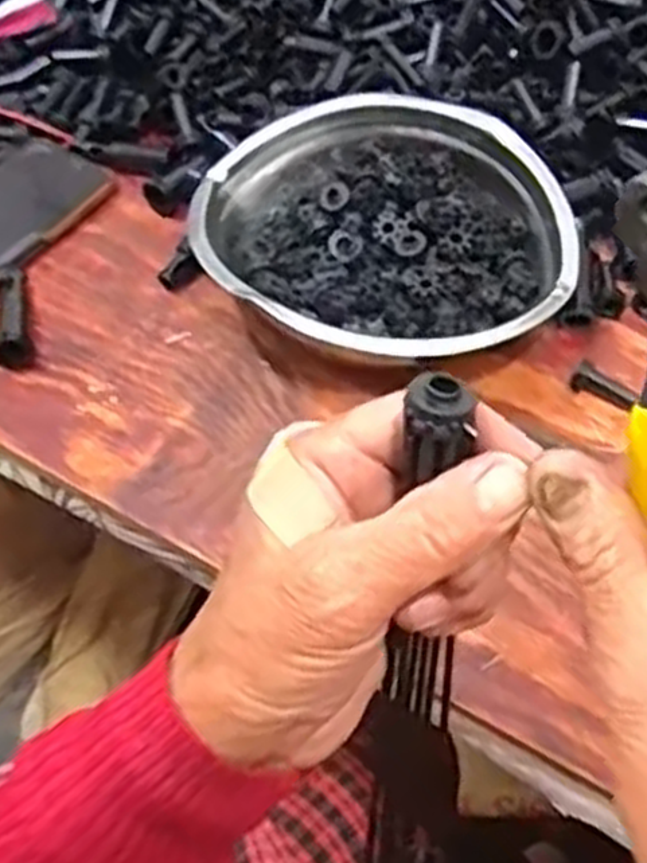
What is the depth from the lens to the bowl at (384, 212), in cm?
59.2
